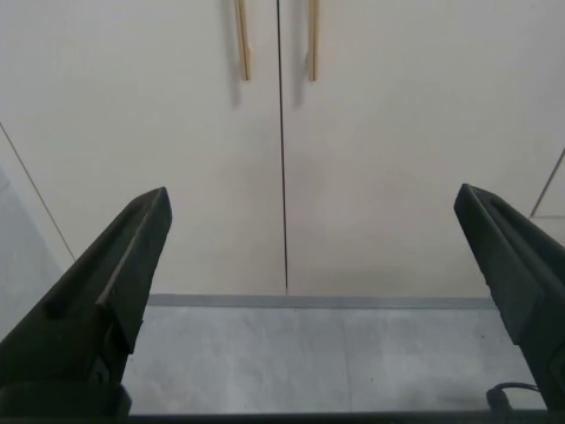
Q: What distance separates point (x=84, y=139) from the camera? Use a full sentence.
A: The photo places point (x=84, y=139) at a depth of 54.8 centimetres.
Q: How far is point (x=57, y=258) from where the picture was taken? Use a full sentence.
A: The camera sees point (x=57, y=258) at a depth of 71.0 centimetres.
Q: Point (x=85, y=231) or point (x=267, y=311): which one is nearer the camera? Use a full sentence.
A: Looking at point (x=85, y=231) and point (x=267, y=311), what sits nearer the lens is point (x=85, y=231).
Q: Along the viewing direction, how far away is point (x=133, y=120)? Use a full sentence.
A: Point (x=133, y=120) has a depth from the camera of 52.9 centimetres.
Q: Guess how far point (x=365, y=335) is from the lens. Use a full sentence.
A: The camera is separated from point (x=365, y=335) by 81.1 centimetres.
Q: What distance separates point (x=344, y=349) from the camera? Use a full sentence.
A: In this image, the depth of point (x=344, y=349) is roughly 78.9 centimetres.
